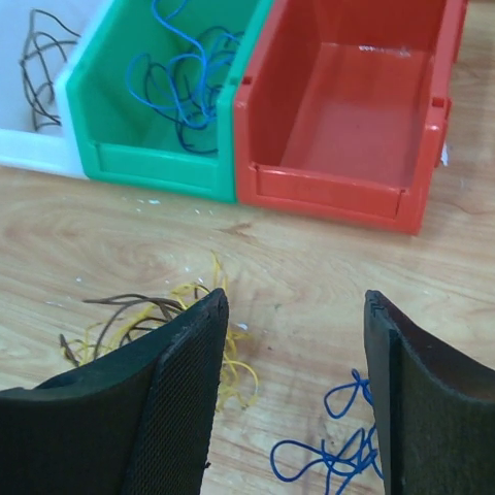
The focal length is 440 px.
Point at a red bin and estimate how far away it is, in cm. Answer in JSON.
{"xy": [344, 105], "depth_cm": 34.4}
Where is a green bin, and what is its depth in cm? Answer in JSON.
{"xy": [131, 152], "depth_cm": 30.4}
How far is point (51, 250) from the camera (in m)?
0.339
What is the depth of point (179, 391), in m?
0.091
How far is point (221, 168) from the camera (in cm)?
28.4
